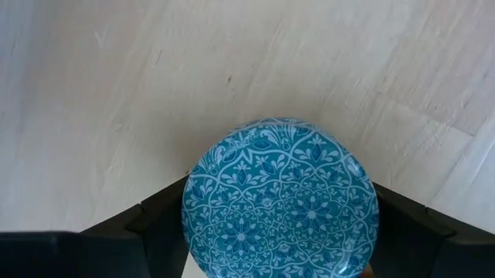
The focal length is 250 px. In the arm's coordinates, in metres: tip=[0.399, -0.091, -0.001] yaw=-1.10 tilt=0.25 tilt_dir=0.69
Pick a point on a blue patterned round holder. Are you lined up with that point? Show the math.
Blue patterned round holder: at (281, 204)
Going straight down, the gripper lands at: (272, 185)
Gap right in the image ≈ 0.001 m
Gap up in the image ≈ 0.005 m (as if seen from straight overhead; perspective puts the point's pixel below the landing spot)
Image right, in the arm's axes = (cos(yaw), sin(yaw)) = (cos(-1.10), sin(-1.10)) = (0.454, -0.891)
Image up, in the arm's axes = (-sin(yaw), cos(yaw)) = (0.891, 0.454)
Move = gap right × image right + gap up × image up = 0.001 × (0.454, -0.891) + 0.005 × (0.891, 0.454) = (0.005, 0.001) m
Goal = tip + move = (0.399, -0.091) + (0.005, 0.001) = (0.404, -0.090) m
Distance to move = √(0.005² + 0.001²) = 0.005 m
Lined up (within 0.02 m)? 0.005 < 0.02, so yes
